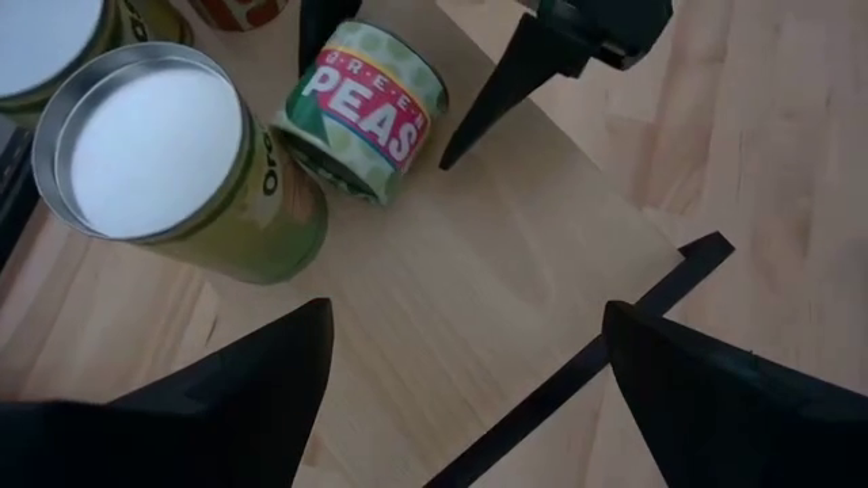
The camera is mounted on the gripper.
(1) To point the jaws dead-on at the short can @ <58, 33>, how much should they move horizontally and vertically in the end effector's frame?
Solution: Left: 137 millimetres, up: 73 millimetres.
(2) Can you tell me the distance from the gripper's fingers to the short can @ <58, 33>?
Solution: 168 millimetres.
